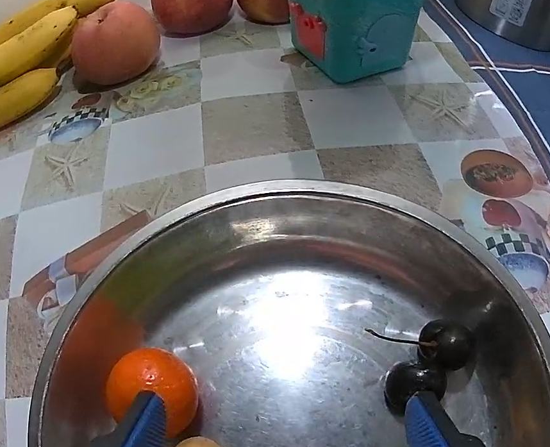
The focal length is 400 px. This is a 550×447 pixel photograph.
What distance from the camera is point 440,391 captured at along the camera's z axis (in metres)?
0.142

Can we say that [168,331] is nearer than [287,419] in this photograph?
No

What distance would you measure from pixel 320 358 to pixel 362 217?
68mm

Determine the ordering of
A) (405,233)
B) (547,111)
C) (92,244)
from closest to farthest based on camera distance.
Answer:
(405,233)
(92,244)
(547,111)

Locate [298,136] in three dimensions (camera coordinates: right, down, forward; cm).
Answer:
(1.4, -5.4, 24.2)

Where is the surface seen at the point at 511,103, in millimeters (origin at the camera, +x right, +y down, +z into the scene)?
(184, -103, 261)

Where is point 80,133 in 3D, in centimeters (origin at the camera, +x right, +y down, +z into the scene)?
(-14.3, -7.2, 26.3)

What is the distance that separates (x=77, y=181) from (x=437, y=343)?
0.232m

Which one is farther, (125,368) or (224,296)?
(224,296)

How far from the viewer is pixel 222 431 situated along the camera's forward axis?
6.16 inches

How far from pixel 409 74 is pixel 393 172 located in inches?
4.22

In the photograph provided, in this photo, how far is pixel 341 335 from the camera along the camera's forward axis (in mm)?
177

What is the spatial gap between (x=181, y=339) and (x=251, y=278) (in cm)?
4.6

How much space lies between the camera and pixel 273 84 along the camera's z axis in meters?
0.273

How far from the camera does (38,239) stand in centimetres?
21.7

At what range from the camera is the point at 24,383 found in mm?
172

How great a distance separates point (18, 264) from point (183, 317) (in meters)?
0.122

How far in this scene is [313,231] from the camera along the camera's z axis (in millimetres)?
189

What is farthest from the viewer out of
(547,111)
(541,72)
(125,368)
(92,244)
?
(541,72)

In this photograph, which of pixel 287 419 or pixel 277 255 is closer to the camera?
pixel 287 419

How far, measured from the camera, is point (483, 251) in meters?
0.159

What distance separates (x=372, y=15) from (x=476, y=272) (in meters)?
0.168

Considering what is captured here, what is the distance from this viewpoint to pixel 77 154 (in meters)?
0.252
